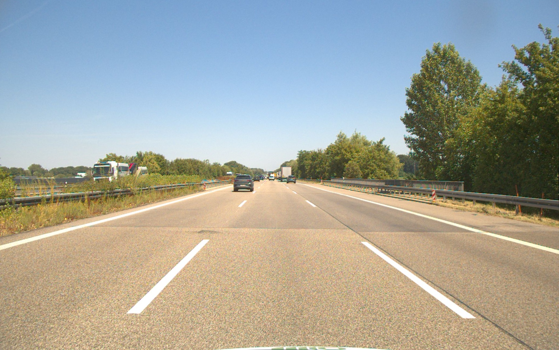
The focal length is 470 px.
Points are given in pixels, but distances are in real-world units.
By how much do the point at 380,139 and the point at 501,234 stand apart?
67.2 meters

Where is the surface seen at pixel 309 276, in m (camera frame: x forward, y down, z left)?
(7.30, 1.54, -0.39)

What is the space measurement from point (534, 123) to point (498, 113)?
13.4ft

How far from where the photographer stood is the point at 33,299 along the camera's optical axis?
19.1 feet

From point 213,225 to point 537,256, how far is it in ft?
29.0

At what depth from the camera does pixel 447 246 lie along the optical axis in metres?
10.6

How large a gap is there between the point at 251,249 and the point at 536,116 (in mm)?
18044

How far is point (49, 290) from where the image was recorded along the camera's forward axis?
6266 mm

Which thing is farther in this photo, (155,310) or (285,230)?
(285,230)

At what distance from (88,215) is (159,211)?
3808 millimetres

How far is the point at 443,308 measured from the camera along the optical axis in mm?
5634

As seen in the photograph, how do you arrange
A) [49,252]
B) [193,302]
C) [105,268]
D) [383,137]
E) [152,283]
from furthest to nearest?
[383,137] → [49,252] → [105,268] → [152,283] → [193,302]

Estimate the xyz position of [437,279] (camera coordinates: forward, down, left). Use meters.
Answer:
(7.22, 1.57, -2.35)

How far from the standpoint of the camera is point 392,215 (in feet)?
61.8

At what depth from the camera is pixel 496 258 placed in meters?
9.02

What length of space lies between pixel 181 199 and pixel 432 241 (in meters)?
20.8

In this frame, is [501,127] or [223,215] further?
[501,127]

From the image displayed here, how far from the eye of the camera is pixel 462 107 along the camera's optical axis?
34.1 m

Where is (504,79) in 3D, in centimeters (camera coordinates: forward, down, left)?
(2630, -493, -1230)

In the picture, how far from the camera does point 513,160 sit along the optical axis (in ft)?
80.5

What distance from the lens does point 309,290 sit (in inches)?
252

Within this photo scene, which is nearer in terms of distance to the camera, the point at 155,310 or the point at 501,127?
the point at 155,310

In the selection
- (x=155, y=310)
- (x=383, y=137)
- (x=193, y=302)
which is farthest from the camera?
(x=383, y=137)
